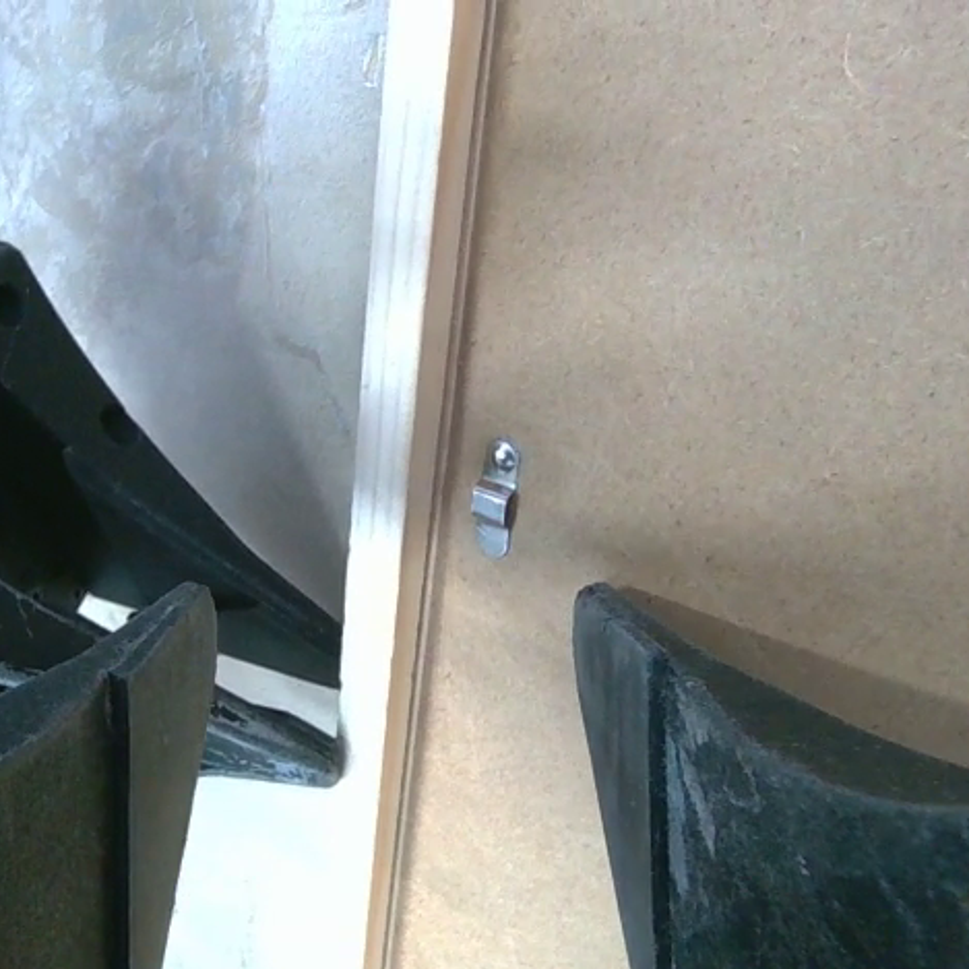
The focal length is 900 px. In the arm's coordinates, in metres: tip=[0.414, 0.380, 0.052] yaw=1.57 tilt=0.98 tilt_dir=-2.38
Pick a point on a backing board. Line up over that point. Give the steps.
Backing board: at (856, 310)
Spot straight below the gripper: (500, 567)
Gap right in the image ≈ 0.057 m
Gap up in the image ≈ 0.048 m
Image right, in the arm's axes = (cos(yaw), sin(yaw)) = (cos(1.57), sin(1.57)) = (0.001, 1.000)
Image up, in the arm's axes = (-sin(yaw), cos(yaw)) = (-1.000, 0.001)
Move = gap right × image right + gap up × image up = 0.057 × (0.001, 1.000) + 0.048 × (-1.000, 0.001) = (-0.048, 0.057) m
New position = tip + move = (0.414, 0.380) + (-0.048, 0.057) = (0.366, 0.437) m
Length of the move = √((-0.048)² + 0.057²) = 0.075 m
Lined up already (within 0.02 m)? 0.075 ≥ 0.02, so no
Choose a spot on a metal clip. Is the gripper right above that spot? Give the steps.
Metal clip: at (498, 503)
Spot straight below the gripper: (500, 567)
Gap right in the image ≈ 0.002 m
Gap up in the image ≈ 0.013 m
Image right, in the arm's axes = (cos(yaw), sin(yaw)) = (cos(1.57), sin(1.57)) = (0.001, 1.000)
Image up, in the arm's axes = (-sin(yaw), cos(yaw)) = (-1.000, 0.001)
Move = gap right × image right + gap up × image up = 0.002 × (0.001, 1.000) + 0.013 × (-1.000, 0.001) = (-0.013, 0.002) m
New position = tip + move = (0.414, 0.380) + (-0.013, 0.002) = (0.401, 0.382) m
Length of the move = √((-0.013)² + 0.002²) = 0.013 m
Lined up (within 0.02 m)? 0.013 < 0.02, so yes
